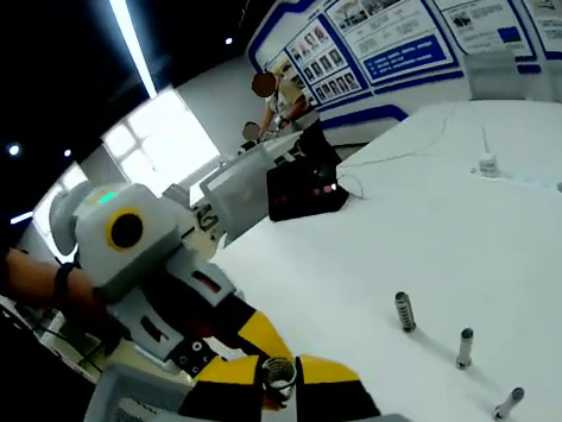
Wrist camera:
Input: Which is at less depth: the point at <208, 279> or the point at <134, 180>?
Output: the point at <208, 279>
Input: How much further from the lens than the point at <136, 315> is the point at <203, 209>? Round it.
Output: 202 cm
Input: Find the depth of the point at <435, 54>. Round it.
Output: 154 cm
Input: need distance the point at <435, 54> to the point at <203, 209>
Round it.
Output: 251 cm
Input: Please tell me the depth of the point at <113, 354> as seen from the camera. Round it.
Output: 212 cm
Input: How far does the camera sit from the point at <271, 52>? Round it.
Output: 356 cm
